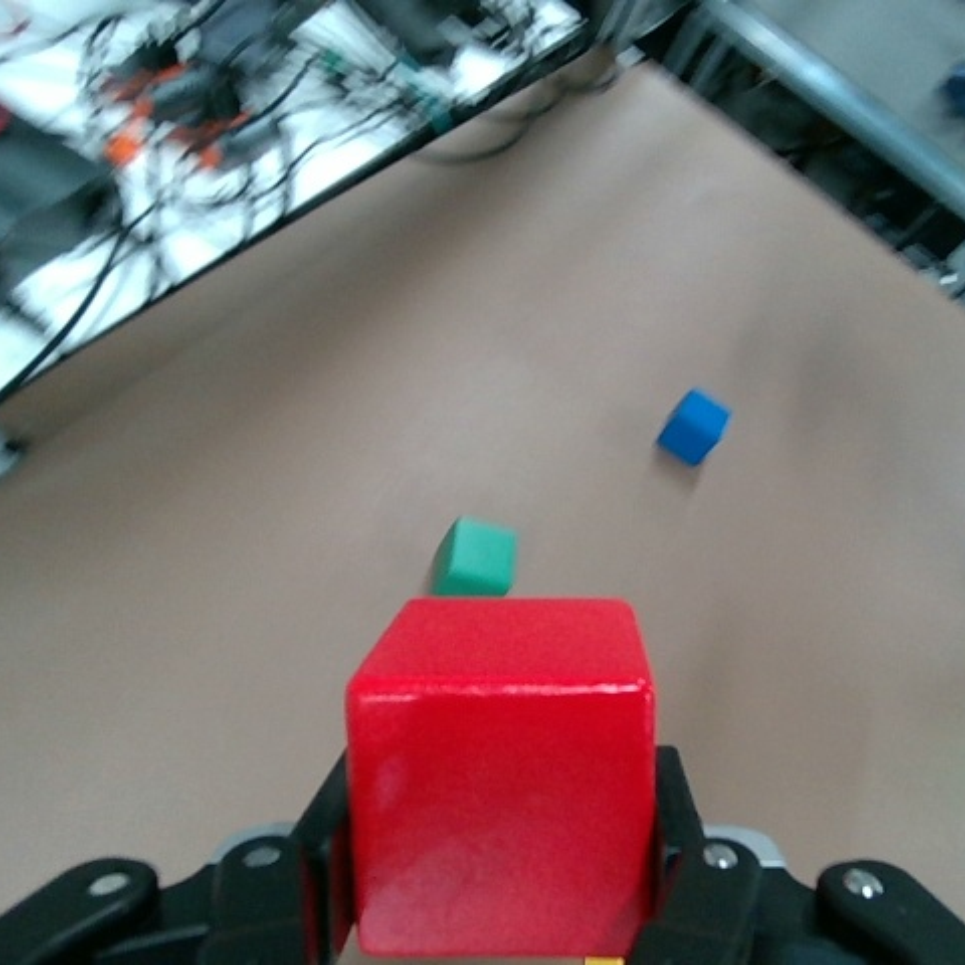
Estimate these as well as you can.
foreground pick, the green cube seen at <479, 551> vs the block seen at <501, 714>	block
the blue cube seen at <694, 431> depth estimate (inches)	31.6
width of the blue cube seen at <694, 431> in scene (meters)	0.056
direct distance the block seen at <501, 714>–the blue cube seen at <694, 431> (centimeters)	70.5
